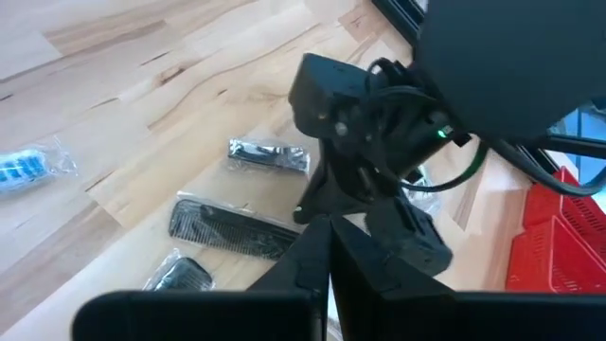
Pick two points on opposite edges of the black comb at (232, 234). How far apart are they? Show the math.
True size ≈ 2.9 cm
Edges: (228, 250), (238, 214)
Size in the image = sqrt((238 - 228)^2 + (250 - 214)^2) = 37 px
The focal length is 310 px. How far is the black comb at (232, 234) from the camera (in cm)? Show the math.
Depth = focal length * true size / size in the image = 310 * 2.9 / 37 = 24.3 cm
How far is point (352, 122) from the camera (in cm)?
17.1
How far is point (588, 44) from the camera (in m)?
0.097
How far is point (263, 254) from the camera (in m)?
0.246
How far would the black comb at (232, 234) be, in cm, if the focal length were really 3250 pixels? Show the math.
Depth = focal length * true size / size in the image = 3250 * 2.9 / 37 = 254.7 cm
